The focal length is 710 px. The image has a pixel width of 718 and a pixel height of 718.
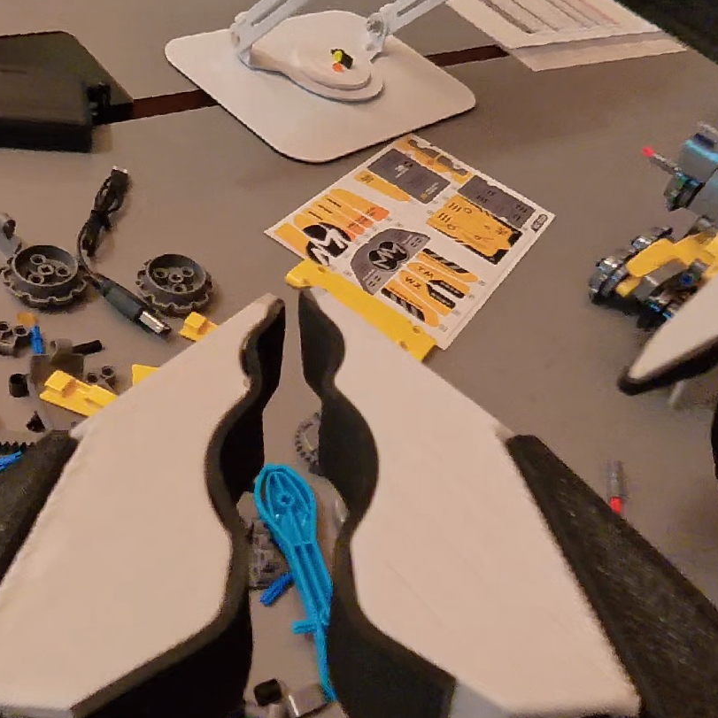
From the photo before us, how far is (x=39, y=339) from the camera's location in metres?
0.320

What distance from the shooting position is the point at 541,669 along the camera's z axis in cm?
6.8

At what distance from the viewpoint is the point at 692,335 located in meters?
0.191

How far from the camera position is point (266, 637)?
0.877ft

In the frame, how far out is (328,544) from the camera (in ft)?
0.993

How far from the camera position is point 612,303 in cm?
48.6

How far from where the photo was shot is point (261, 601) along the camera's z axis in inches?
10.76

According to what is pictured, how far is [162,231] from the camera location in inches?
15.76

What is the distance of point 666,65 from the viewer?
0.812 meters
